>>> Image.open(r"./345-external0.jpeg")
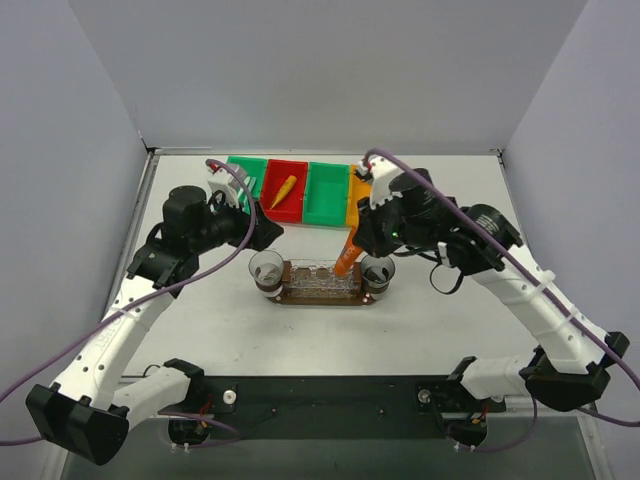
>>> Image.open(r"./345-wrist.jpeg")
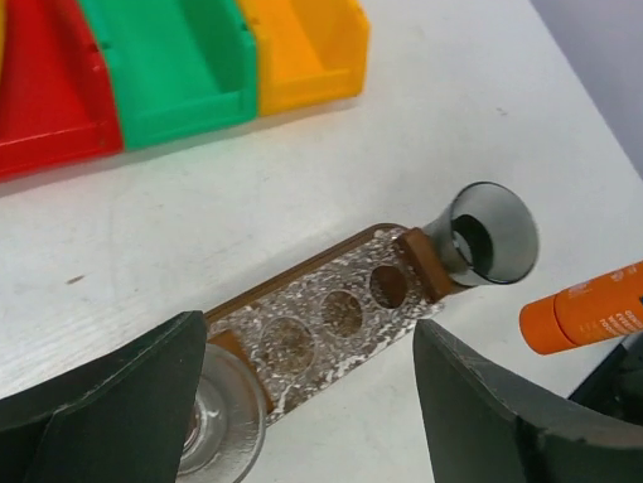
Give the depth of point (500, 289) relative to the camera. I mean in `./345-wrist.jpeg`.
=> Roughly 542mm from the viewpoint.
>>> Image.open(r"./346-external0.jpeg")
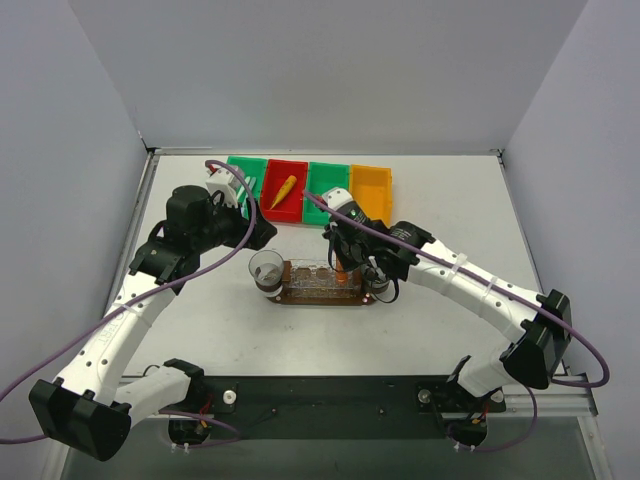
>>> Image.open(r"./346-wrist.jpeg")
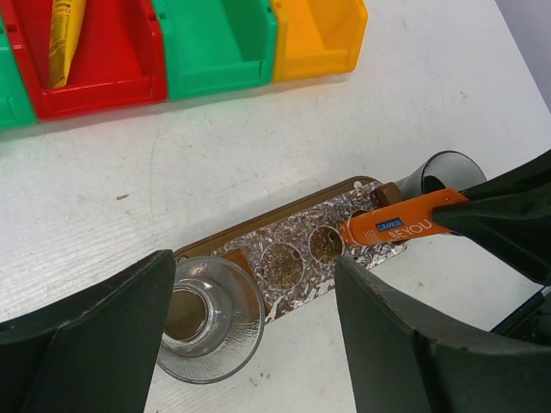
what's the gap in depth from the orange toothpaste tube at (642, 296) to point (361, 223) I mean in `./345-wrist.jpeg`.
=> 286mm more distance.
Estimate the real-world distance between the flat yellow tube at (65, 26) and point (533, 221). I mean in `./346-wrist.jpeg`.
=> Looks like 410mm.
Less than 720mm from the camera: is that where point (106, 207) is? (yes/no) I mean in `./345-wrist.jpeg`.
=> Yes.
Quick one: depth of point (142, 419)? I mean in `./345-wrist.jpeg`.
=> 100mm.
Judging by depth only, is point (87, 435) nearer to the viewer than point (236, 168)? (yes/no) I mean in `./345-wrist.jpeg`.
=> Yes.
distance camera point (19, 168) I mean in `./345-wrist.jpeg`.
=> The camera is 357mm from point (19, 168).
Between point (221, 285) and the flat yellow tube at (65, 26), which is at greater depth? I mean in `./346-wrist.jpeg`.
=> The flat yellow tube at (65, 26) is further away.
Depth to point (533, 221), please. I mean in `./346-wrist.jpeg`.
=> Looks like 217mm.
